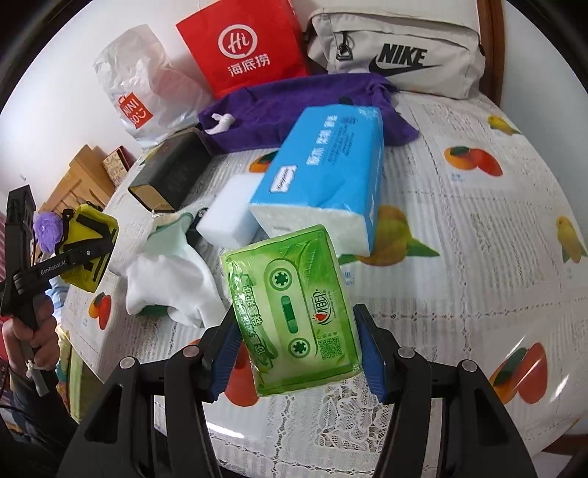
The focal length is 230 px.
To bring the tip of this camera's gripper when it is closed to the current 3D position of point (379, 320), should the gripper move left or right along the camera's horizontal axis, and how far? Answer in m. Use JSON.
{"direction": "right", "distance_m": 0.057}

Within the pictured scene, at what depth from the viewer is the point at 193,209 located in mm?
261

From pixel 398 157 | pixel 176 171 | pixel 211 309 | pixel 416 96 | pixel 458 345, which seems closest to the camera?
pixel 458 345

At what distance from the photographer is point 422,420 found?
42 mm

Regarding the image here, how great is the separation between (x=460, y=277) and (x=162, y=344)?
276mm

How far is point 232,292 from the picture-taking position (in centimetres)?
10.1

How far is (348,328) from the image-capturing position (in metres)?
0.095

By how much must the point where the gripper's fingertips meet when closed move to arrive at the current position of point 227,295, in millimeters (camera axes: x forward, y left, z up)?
(62, 64, -4)

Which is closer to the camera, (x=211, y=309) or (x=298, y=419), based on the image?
(x=298, y=419)

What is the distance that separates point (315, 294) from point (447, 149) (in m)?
0.258

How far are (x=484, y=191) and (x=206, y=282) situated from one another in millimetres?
298

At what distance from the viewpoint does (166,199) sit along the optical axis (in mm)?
260

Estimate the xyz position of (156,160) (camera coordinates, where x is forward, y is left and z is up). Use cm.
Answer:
(26.1, 20.7, 13.0)

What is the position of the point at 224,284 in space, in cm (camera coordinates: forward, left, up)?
(19.8, 6.8, -3.1)

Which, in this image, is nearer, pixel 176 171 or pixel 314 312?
pixel 314 312

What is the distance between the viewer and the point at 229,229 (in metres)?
0.192

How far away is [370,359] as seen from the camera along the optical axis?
81 mm

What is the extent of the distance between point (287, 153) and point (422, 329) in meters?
0.175

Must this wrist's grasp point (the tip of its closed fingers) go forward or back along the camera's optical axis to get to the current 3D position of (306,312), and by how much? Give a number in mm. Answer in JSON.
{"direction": "back", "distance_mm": 33}

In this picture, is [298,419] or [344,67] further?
[344,67]

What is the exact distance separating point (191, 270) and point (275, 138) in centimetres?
20.3

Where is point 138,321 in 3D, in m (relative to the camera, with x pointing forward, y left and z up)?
(0.202, 0.184, -0.082)

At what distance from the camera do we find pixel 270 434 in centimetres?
12.3

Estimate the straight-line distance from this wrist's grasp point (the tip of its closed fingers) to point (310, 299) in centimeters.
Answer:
3.5

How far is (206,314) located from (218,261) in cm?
6.1

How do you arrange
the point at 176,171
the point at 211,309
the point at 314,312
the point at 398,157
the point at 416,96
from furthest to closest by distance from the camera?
the point at 416,96
the point at 176,171
the point at 398,157
the point at 211,309
the point at 314,312

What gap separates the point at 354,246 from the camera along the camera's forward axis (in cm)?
17.0
